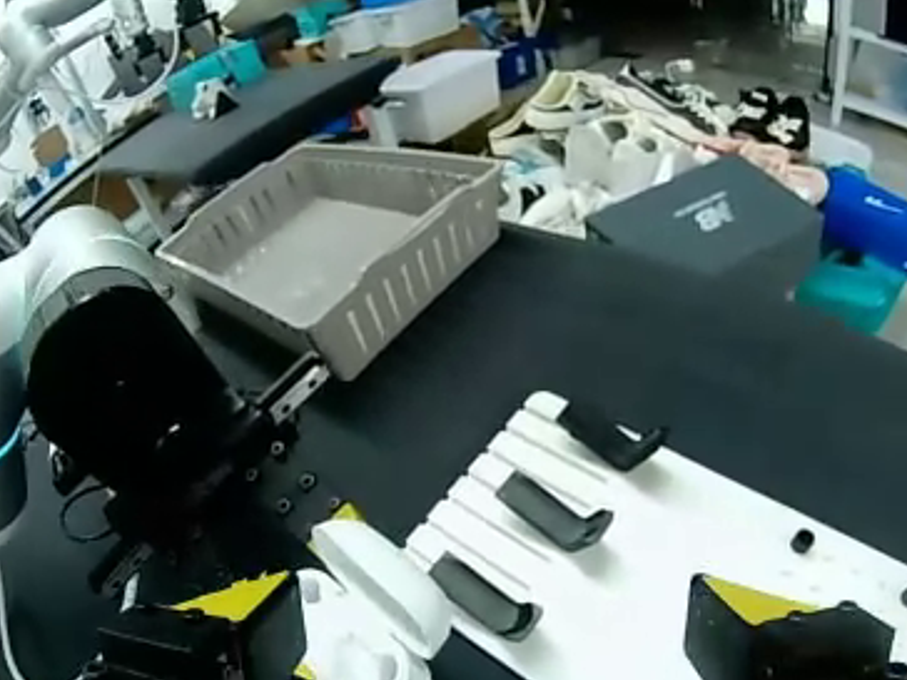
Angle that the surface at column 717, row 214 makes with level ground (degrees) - 6°
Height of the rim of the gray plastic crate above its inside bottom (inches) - 3.1 inches
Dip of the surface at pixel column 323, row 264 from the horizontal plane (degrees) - 1°
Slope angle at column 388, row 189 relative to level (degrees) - 83°
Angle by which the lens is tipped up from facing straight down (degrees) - 48°
